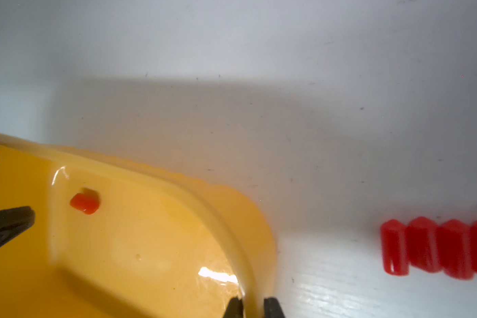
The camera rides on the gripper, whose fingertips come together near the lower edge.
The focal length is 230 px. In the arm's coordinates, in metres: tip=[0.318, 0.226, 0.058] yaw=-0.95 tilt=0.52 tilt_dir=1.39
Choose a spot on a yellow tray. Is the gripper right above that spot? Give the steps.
Yellow tray: pixel (95, 302)
Spot straight below the gripper: (280, 259)
Offset right in the image ≈ -0.159 m
Offset up in the image ≈ -0.059 m
Image right, in the arm's axes = (cos(yaw), sin(yaw)) = (cos(-0.95), sin(-0.95)) = (0.582, -0.813)
Image up, in the arm's axes = (-sin(yaw), cos(yaw)) = (0.813, 0.582)
Move = offset right × image right + offset up × image up = -0.159 × (0.582, -0.813) + (-0.059) × (0.813, 0.582) = (-0.141, 0.095) m
New position = tip + move = (0.318, 0.226) + (-0.141, 0.095) = (0.177, 0.321) m
Length of the move = √((-0.141)² + 0.095²) = 0.170 m
Lined up (within 0.02 m)? 0.170 ≥ 0.02, so no
